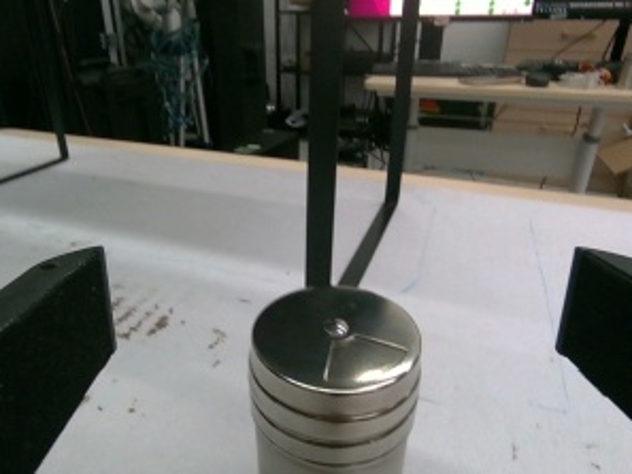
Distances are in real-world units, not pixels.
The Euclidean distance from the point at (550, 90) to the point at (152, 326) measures 48.3 inches.
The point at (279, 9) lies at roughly 116.6 inches from the camera.
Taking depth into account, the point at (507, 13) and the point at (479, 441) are 61.3 inches apart.
